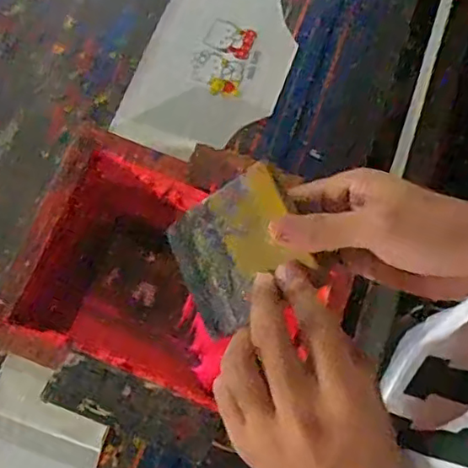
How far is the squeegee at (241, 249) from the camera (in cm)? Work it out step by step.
Opposite edges: (183, 280), (290, 205)
Physical span: about 8.3 cm
Span in the image = sqrt((290 - 183)^2 + (280 - 205)^2) = 131 px
Focal length: about 580 px
Depth = focal length * physical span / span in the image = 580 * 8.3 / 131 = 36.7 cm
